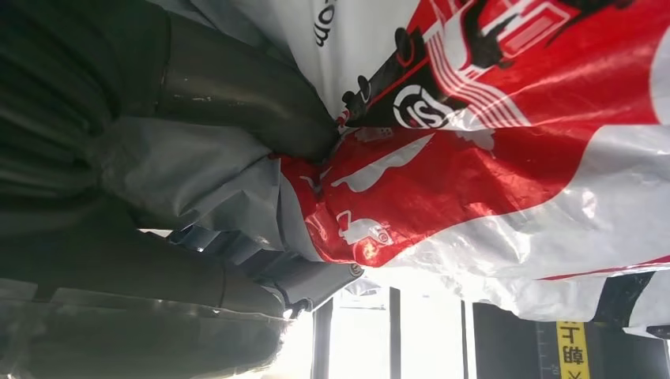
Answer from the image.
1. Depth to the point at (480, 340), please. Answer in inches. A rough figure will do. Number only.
12
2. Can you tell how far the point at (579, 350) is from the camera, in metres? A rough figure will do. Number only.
0.28
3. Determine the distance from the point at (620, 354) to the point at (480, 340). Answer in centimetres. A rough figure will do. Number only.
11
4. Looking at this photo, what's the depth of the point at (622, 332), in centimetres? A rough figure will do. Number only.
28
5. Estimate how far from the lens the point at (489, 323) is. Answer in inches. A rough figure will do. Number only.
12
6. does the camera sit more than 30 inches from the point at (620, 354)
no
